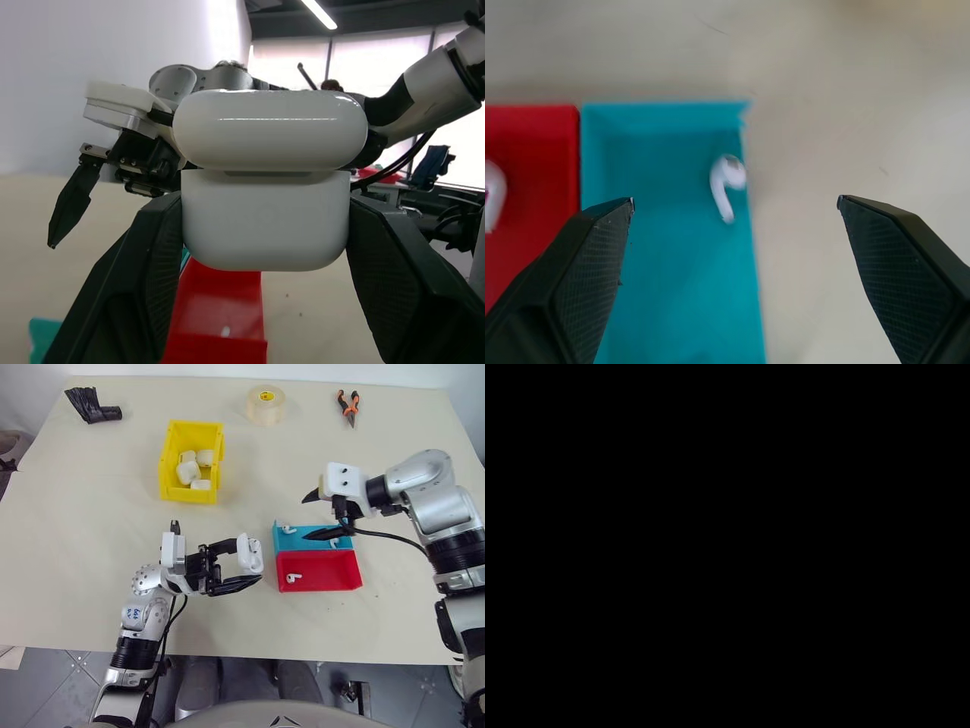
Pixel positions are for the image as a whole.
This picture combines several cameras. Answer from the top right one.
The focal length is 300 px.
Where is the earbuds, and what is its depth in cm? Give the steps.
Location: (725, 182)
Edges: (727, 154), (727, 223)
Size in the image = 223 − 154 = 69 px
True size ≈ 3.4 cm
Depth = focal length × true size ÷ size in the image = 300 × 3.4 ÷ 69 = 14.8 cm
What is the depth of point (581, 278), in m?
0.065
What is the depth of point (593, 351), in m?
0.072
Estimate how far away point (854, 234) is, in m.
0.095
